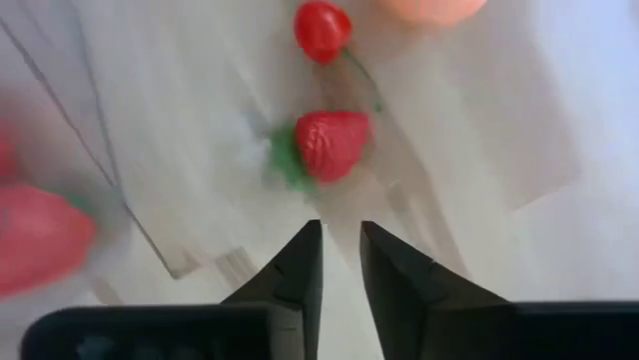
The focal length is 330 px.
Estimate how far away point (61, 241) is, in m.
0.137
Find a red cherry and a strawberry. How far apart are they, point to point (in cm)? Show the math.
Red cherry: at (322, 21), depth ≈ 13.6 cm
Strawberry: at (331, 133), depth ≈ 14.2 cm
Offset across the image ≈ 4.6 cm
Depth offset = 14.2 - 13.6 = 0.6 cm
Total distance = √(offset across the image² + depth offset²) = √(4.6² + 0.6²) = 4.6 cm
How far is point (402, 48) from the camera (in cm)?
15.4
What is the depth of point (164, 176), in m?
0.166
